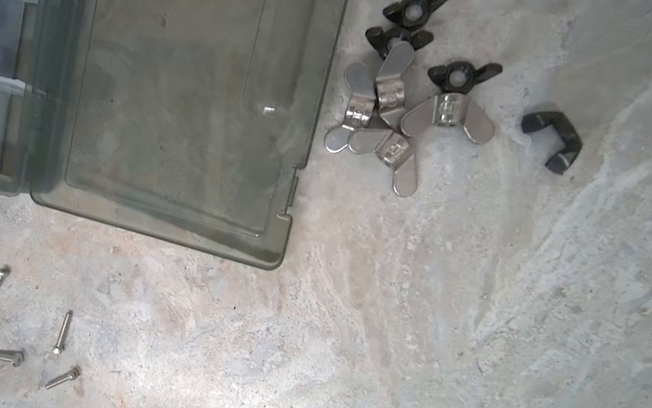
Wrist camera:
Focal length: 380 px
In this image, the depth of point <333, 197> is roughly 11.2in.
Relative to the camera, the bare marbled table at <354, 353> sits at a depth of 11.1in.
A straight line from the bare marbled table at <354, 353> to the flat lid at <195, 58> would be 9.4in long.
